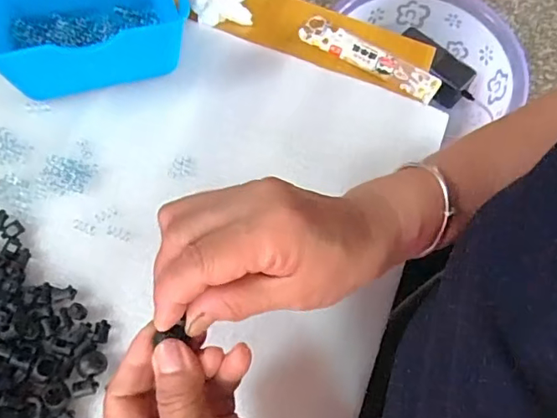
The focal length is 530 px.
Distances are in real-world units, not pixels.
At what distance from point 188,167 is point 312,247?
0.632ft

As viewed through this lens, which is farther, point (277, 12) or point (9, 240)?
point (277, 12)

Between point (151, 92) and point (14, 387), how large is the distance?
0.771ft

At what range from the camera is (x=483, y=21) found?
0.77 meters

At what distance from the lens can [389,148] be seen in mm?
431

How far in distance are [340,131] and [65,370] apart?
0.872 ft

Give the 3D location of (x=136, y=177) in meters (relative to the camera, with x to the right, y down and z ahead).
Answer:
(-0.106, -0.024, 0.401)

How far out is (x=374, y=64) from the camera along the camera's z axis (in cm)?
46.3

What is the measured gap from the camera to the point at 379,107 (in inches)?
17.60

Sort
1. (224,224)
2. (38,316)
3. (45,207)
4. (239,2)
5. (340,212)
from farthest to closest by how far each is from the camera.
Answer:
(239,2) > (45,207) > (38,316) > (340,212) > (224,224)

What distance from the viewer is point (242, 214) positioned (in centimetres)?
24.4

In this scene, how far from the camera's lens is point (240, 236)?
237mm

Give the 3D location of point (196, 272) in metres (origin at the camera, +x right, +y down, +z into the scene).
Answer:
(-0.036, 0.028, 0.234)

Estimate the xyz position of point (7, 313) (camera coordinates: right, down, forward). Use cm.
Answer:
(-17.1, 6.6, 34.1)

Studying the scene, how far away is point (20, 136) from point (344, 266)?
28.4 centimetres

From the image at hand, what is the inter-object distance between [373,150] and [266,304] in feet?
0.71

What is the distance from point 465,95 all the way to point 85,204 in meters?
0.59

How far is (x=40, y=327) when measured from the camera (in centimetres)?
34.2

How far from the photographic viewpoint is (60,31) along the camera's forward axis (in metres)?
0.45

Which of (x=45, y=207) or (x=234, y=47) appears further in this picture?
(x=234, y=47)

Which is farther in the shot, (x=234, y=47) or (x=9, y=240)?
(x=234, y=47)

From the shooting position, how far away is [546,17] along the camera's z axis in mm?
1172

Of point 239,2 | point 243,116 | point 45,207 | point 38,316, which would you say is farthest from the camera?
point 239,2
